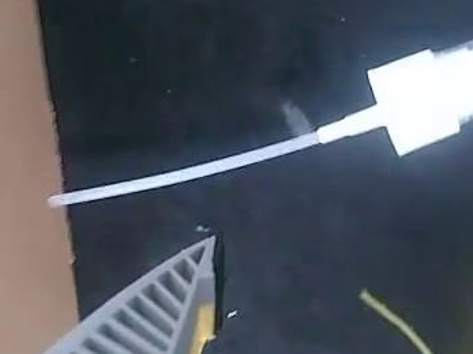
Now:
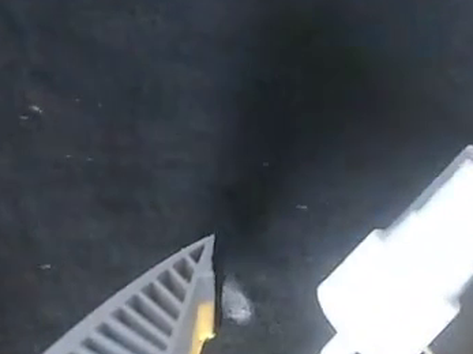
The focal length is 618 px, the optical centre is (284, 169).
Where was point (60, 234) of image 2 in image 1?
[183, 62]
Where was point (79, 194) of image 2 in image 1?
[202, 30]
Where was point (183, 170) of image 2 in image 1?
[279, 16]
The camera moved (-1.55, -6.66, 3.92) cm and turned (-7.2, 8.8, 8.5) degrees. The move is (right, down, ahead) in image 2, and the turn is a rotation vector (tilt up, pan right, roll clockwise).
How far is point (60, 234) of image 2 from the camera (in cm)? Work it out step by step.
Match in image 1: (183, 62)
Lens distortion: small
Corrected for the turn = (183, 62) rotated by (7.2, -8.8, -8.5) degrees = (56, -1)
Parallax in y = -1 - 234 = -235 px
Pixels from centre = -1 - 169 = -170 px
Depth = (focal length * move down - pixels from centre * move ahead) / parallax = (618 * (-6.66) - (-170) * 3.92) / (-235) = (-4115.88 - (-666.4)) / (-235) = -3449.48 / (-235) = 14.7 cm
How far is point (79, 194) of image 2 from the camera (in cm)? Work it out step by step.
Match in image 1: (202, 30)
Lens distortion: small
Corrected for the turn = (202, 30) rotated by (7.2, -8.8, -8.5) degrees = (70, -39)
Parallax in y = -39 - 194 = -233 px
Pixels from centre = -39 - 169 = -208 px
Depth = (focal length * move down - pixels from centre * move ahead) / parallax = (618 * (-6.66) - (-208) * 3.92) / (-233) = (-4115.88 - (-815.36)) / (-233) = -3300.52 / (-233) = 14.2 cm
